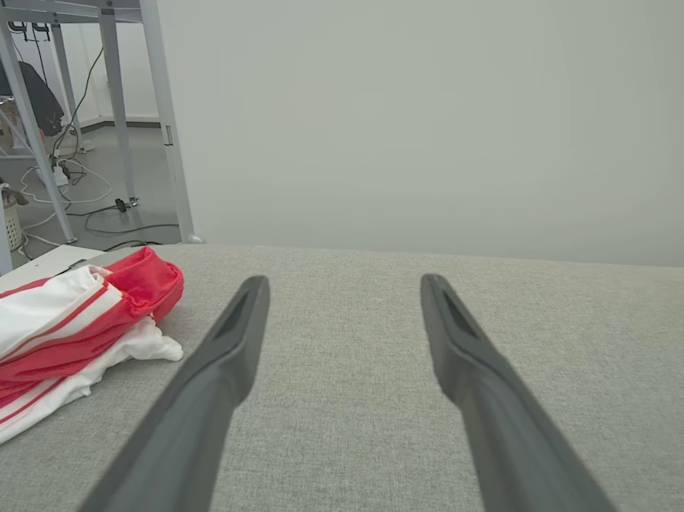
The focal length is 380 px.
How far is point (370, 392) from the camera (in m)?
0.27
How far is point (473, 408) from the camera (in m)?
0.07
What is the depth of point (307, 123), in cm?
62.4
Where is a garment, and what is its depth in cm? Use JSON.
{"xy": [12, 359], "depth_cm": 23.8}
